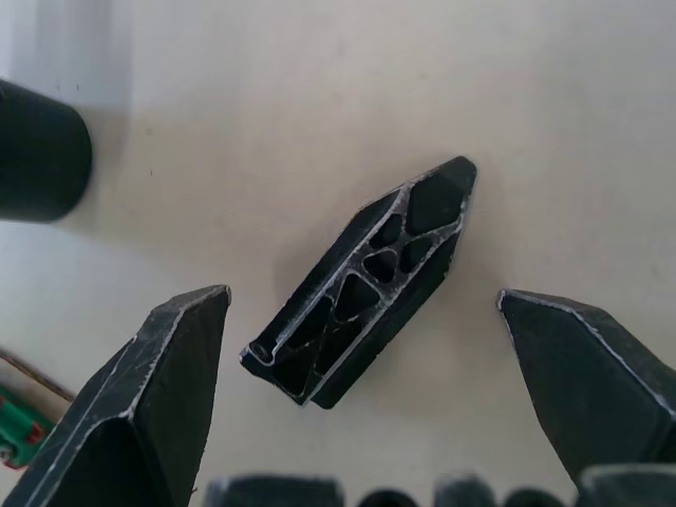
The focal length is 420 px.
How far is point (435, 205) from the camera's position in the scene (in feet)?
0.316

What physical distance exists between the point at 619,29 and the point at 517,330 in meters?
0.073

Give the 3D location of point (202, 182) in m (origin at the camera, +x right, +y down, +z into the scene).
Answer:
(-0.044, -0.021, 0.132)

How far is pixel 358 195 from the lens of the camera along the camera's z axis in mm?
113

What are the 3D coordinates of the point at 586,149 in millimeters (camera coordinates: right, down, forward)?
(57, -23, 96)

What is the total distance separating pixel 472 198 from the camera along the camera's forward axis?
10.3 cm

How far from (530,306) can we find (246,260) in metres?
0.079

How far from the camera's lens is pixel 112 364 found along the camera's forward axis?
0.213 ft

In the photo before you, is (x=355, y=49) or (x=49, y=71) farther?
(x=49, y=71)

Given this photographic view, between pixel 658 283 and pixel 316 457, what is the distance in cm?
9.5

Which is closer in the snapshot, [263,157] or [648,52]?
[648,52]

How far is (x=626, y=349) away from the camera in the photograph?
66 millimetres

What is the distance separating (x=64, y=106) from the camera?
0.496 feet

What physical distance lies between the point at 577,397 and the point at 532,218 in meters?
0.043

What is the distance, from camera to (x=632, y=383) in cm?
6.2

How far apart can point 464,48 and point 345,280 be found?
6.6 centimetres

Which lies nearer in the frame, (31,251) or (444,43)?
(444,43)

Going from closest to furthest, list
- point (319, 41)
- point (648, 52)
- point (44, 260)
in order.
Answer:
1. point (648, 52)
2. point (319, 41)
3. point (44, 260)

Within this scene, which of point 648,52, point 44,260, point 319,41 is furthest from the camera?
point 44,260

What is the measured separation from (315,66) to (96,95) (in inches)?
3.48

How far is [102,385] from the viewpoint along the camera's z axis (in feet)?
0.201

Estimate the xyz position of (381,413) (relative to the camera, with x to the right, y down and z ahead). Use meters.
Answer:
(0.011, 0.044, 0.109)

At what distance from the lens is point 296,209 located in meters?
0.120
